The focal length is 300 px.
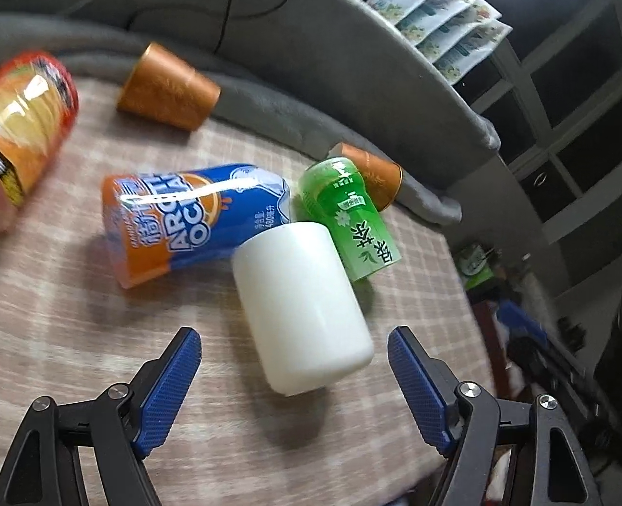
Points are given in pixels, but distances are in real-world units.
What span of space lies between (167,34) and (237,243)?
10.05 inches

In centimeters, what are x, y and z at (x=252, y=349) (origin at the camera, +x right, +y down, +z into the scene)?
(-3.9, 6.5, 19.0)

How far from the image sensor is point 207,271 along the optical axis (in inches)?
7.83

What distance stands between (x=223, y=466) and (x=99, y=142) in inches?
9.93

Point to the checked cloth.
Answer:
(38, 317)

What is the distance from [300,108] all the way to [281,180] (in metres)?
0.168

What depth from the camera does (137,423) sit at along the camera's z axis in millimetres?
58

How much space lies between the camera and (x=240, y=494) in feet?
0.423

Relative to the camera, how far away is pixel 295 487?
0.150 meters

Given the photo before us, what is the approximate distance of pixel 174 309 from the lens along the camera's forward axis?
169 mm

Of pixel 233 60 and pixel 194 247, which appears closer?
pixel 194 247

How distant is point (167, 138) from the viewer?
23.2 cm

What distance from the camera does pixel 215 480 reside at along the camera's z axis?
0.126 metres

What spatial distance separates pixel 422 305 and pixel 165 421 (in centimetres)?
34.3

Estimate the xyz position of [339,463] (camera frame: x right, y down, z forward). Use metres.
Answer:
(0.023, 0.155, 0.178)

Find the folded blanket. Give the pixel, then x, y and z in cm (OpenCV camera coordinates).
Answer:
(283, 111), at (-3.0, -15.9, 30.4)

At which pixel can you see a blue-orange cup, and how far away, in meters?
(187, 221), 0.144 meters

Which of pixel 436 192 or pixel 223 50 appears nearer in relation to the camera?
pixel 223 50

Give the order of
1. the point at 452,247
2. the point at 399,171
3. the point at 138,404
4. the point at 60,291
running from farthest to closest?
the point at 452,247, the point at 399,171, the point at 60,291, the point at 138,404

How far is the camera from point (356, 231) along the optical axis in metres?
0.256
